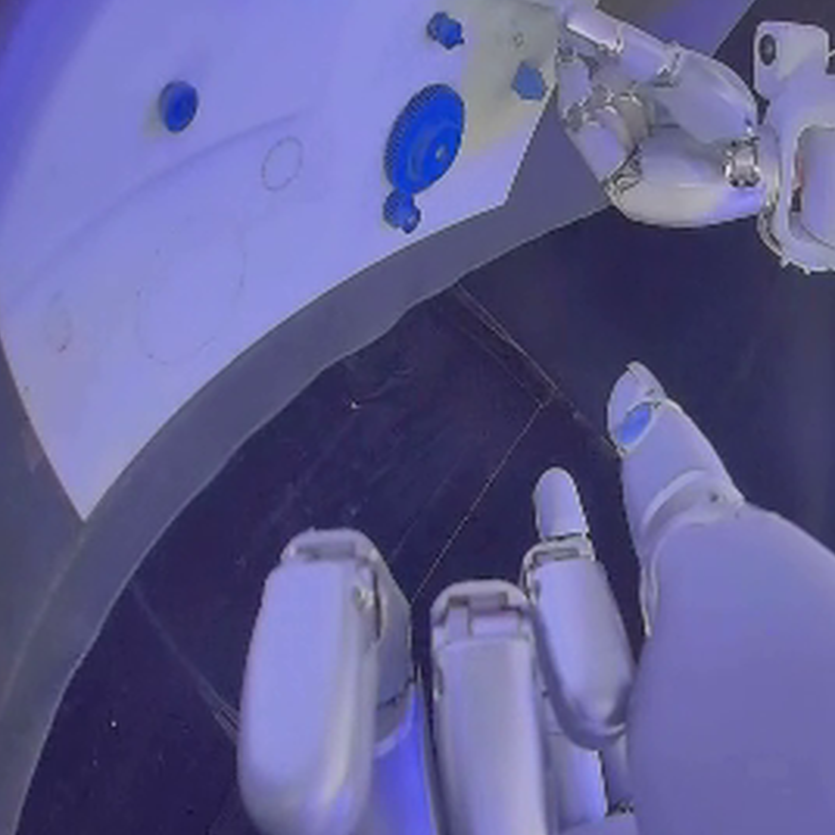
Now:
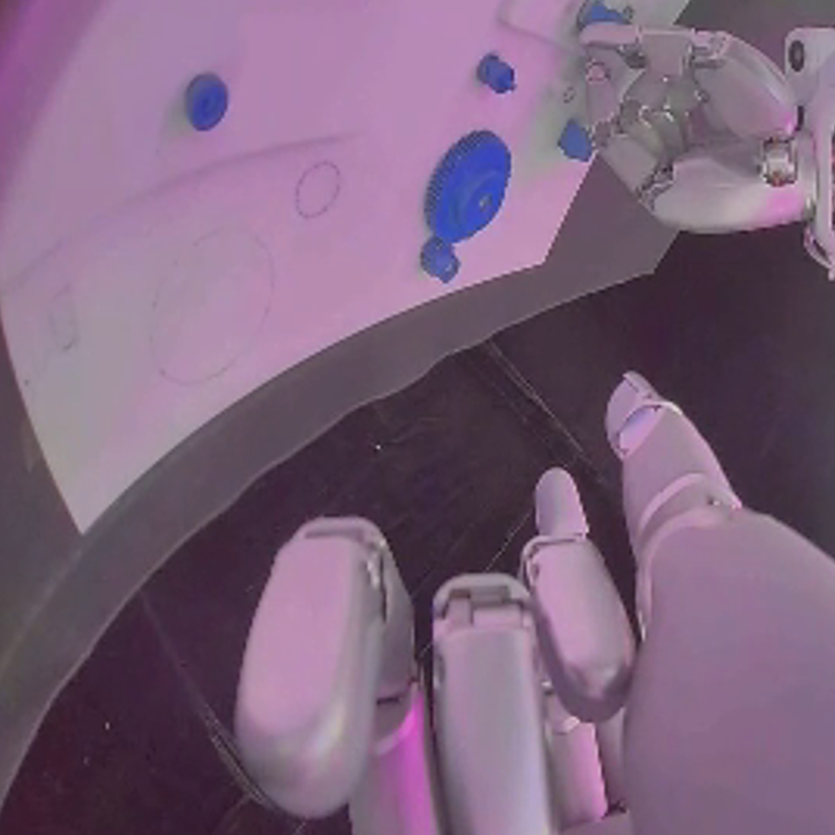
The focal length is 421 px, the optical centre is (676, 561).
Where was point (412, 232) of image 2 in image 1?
[374, 188]
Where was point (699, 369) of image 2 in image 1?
[671, 297]
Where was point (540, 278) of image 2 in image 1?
[502, 219]
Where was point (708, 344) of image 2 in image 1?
[680, 272]
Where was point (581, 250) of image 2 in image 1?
[543, 188]
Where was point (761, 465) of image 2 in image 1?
[737, 390]
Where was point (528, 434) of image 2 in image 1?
[502, 375]
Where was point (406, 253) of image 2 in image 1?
[369, 209]
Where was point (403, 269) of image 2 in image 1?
[367, 224]
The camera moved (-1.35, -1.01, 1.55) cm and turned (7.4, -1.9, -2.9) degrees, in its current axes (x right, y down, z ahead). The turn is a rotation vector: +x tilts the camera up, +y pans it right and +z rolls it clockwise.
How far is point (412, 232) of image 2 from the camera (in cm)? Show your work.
Same point in image 1: (374, 188)
Lens distortion: too large to triangulate
Depth: about 19.4 cm
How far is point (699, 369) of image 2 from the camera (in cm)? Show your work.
Same point in image 1: (671, 297)
Lens distortion: too large to triangulate
Depth: about 105.0 cm
